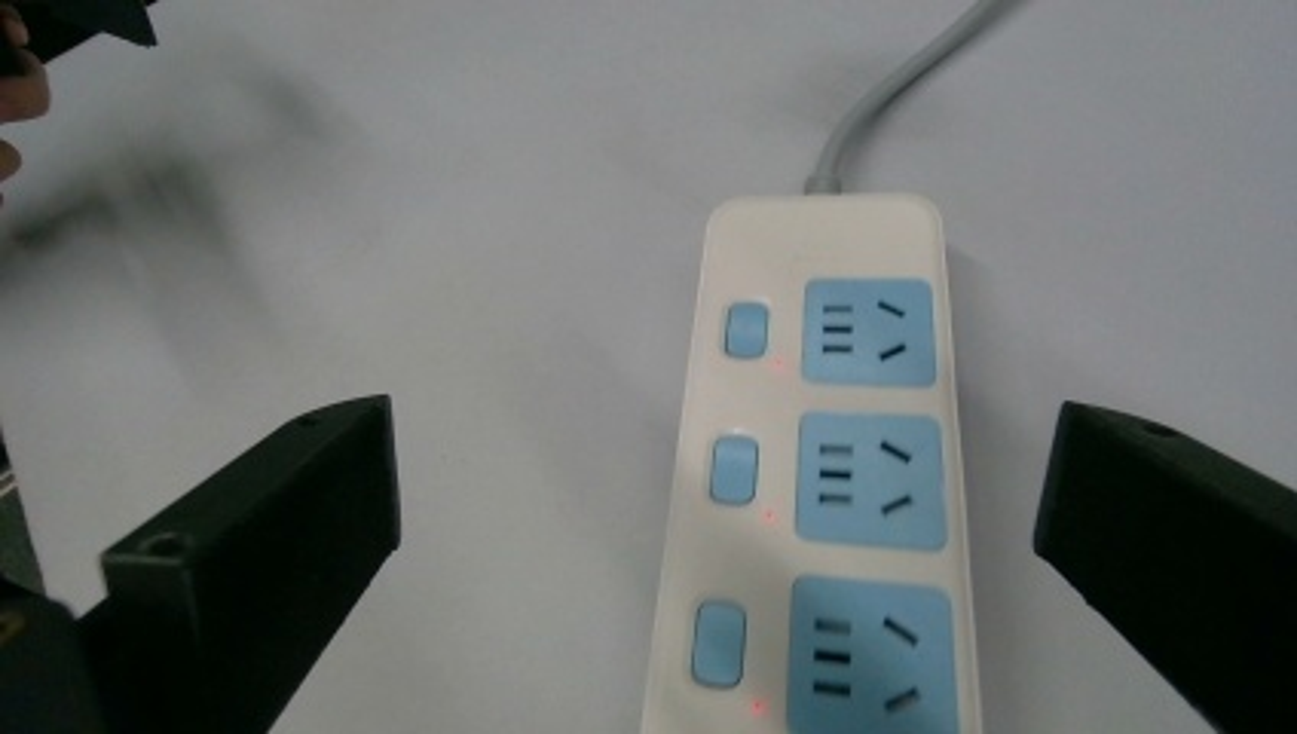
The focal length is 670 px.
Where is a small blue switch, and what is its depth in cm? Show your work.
Location: (723, 619)
Edges: (714, 686), (723, 604)
Size in the image = √((723 - 714)² + (686 - 604)²) = 82 px
Actual size ≈ 1.7 cm
Distance = focal length · actual size / size in the image = 670 · 1.7 / 82 = 13.9 cm
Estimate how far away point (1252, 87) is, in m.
0.226
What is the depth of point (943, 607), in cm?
14.5
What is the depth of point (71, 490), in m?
0.248
